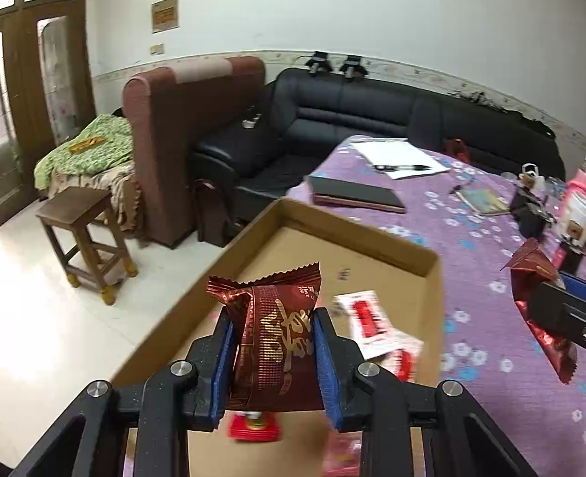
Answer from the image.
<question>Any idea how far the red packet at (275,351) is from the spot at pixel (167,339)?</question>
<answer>approx 14.1 cm</answer>
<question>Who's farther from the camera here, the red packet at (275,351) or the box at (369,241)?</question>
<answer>The box, I'd say.</answer>
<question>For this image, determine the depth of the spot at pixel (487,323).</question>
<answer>Looks like 25.6 cm.</answer>
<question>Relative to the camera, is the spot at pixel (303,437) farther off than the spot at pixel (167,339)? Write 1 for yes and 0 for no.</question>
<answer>0</answer>
